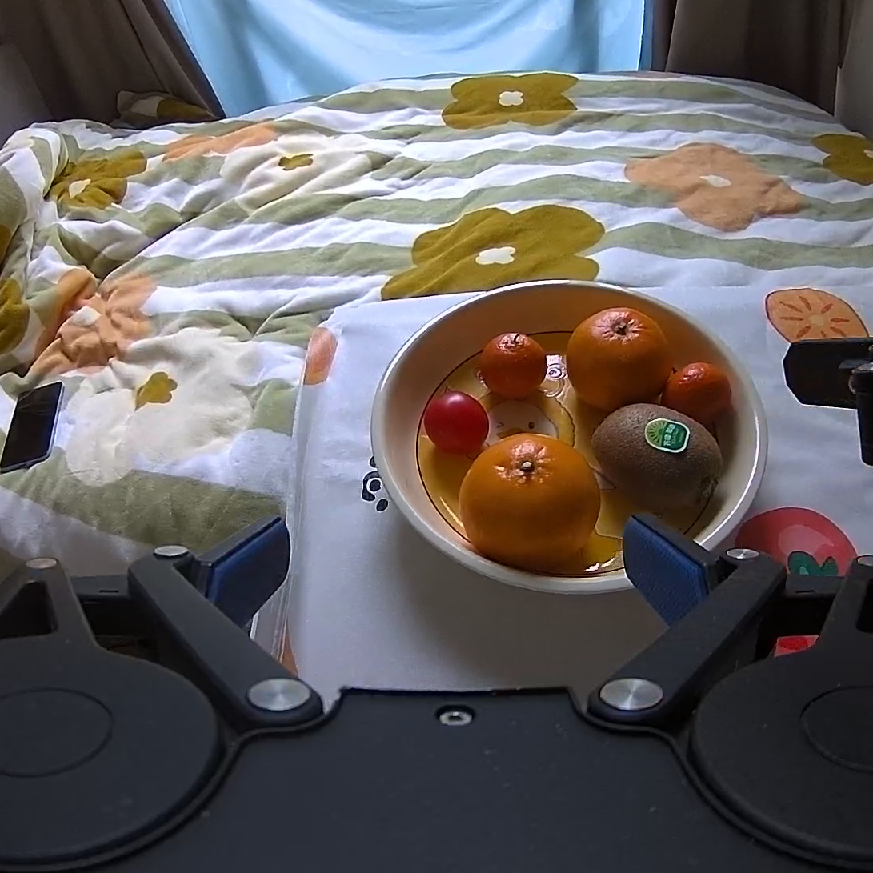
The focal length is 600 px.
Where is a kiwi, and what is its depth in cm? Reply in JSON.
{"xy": [667, 466], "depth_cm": 25.2}
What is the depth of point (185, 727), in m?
0.05
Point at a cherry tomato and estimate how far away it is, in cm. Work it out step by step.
Position in the image: (454, 419)
Edges: (442, 449), (469, 396)
Apparent span = √((469 − 442)² + (449 − 396)²) = 59 px
True span ≈ 3.0 cm
Distance = focal length × true span ÷ apparent span = 600 × 3.0 ÷ 59 = 30.5 cm
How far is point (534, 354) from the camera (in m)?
0.32
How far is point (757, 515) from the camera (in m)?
0.27
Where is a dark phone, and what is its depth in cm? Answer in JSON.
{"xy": [27, 445], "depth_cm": 58.1}
